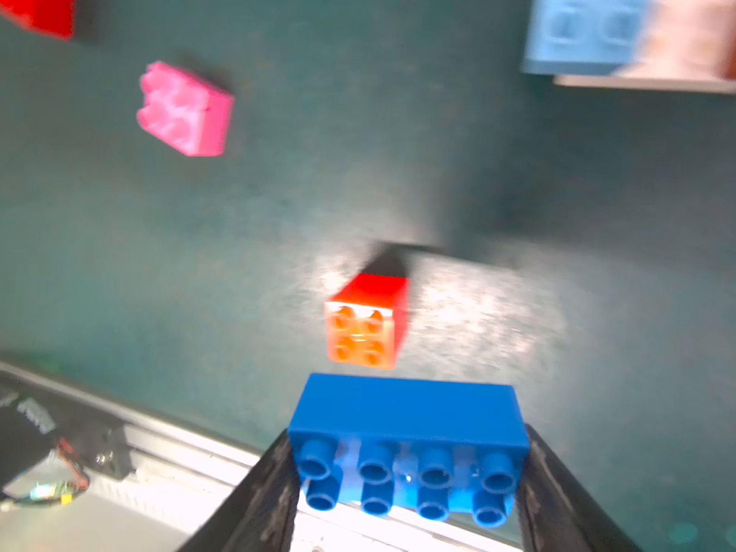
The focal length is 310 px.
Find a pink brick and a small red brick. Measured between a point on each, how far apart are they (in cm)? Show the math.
Pink brick: pixel (183, 109), depth ≈ 16.1 cm
Small red brick: pixel (365, 320), depth ≈ 14.6 cm
Offset across the image ≈ 13.9 cm
Depth offset = 16.1 - 14.6 = 1.5 cm
Straight-line distance = √(offset across the image² + depth offset²) = √(13.9² + 1.5²) = 14.0 cm
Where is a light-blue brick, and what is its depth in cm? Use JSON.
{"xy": [580, 38], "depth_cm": 9.6}
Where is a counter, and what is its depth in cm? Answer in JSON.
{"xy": [93, 229], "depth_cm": 23.3}
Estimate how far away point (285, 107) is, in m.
0.169
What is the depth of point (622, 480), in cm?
18.4
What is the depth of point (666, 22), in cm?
10.9
